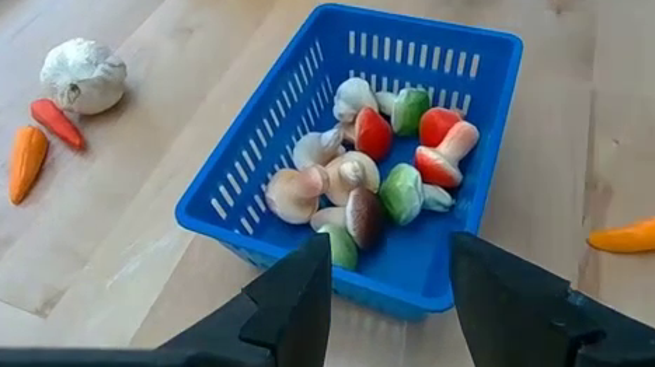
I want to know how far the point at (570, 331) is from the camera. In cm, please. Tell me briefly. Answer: From the lens, the point at (570, 331) is about 5.9 cm away.
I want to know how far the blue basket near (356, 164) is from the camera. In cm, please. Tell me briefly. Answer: From the lens, the blue basket near (356, 164) is about 22.1 cm away.
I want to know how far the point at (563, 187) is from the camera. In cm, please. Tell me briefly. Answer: From the lens, the point at (563, 187) is about 23.6 cm away.
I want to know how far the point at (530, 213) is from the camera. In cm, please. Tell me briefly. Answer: From the lens, the point at (530, 213) is about 22.8 cm away.
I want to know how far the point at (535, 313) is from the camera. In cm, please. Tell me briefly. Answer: From the lens, the point at (535, 313) is about 6.5 cm away.
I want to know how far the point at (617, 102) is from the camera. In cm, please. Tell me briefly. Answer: From the lens, the point at (617, 102) is about 26.7 cm away.
